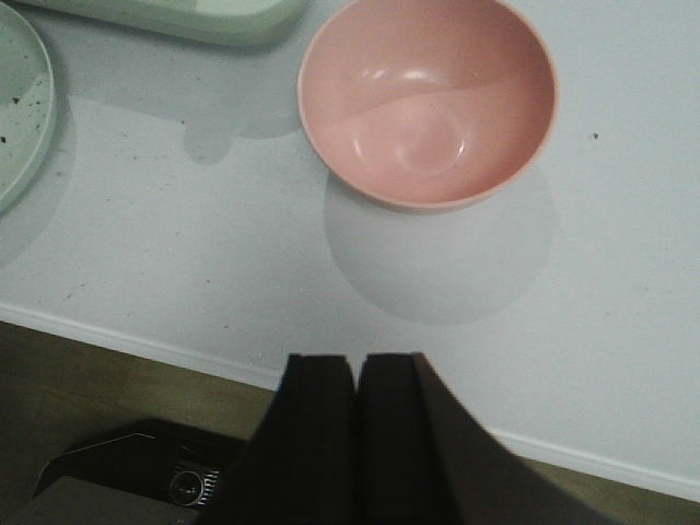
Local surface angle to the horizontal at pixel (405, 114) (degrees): 12°
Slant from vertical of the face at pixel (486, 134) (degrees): 82°
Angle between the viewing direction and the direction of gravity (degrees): 16°
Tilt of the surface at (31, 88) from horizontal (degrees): 2°
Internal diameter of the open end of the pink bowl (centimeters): 12.8 centimeters
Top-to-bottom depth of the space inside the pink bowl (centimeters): 4.7 centimeters
